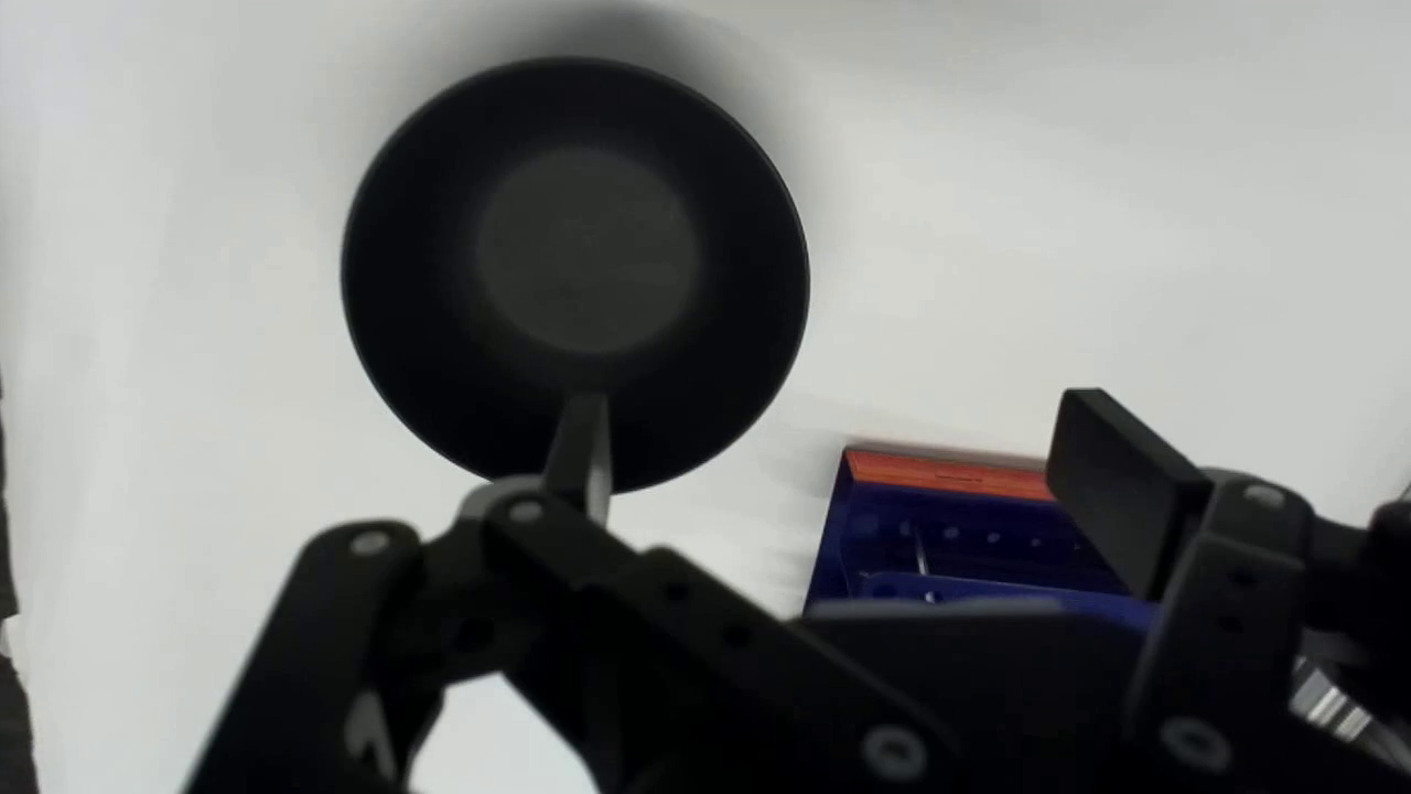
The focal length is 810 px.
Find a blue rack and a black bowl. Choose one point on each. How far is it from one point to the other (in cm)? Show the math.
Blue rack: at (970, 518), depth: about 40.8 cm
Black bowl: at (584, 248), depth: about 36.7 cm
Offset in the image plane: about 22.8 cm
Depth offset = 40.8 - 36.7 = 4.1 cm
Distance = sqrt(offset in the image plane^2 + depth offset^2) = sqrt(22.8^2 + 4.1^2) = 23.2 cm
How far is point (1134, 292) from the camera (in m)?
0.400
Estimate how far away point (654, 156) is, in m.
0.350
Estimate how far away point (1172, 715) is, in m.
0.071
